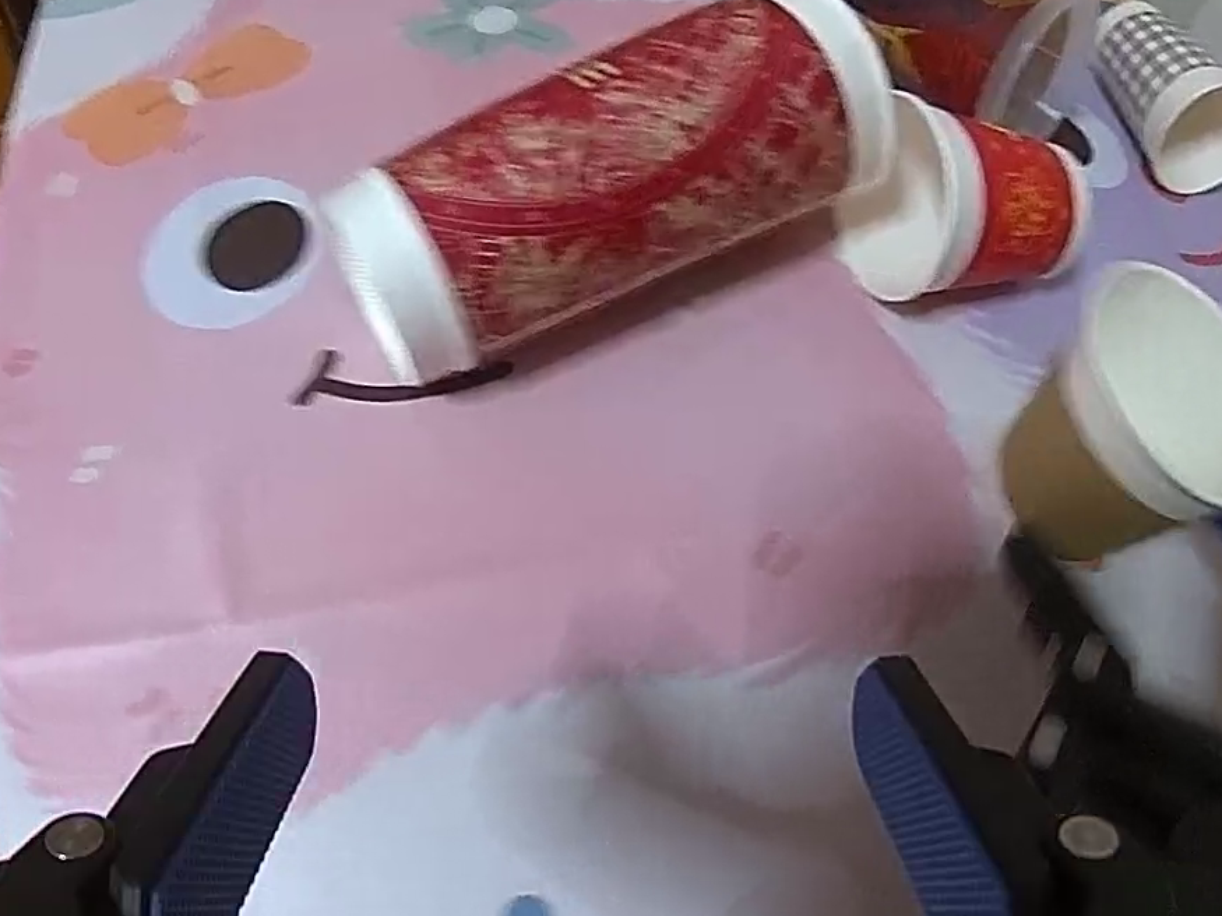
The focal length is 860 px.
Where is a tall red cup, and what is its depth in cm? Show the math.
Location: (746, 111)
Endpoints: (568, 68), (664, 275)
Span in pixels = √((664 - 568)² + (275 - 68)²) = 228 px
True span ≈ 7.0 cm
Distance = focal length × true span / span in pixels = 860 × 7.0 / 228 = 26.4 cm
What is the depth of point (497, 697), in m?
0.234
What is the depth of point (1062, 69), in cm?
33.8
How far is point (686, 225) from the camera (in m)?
0.249
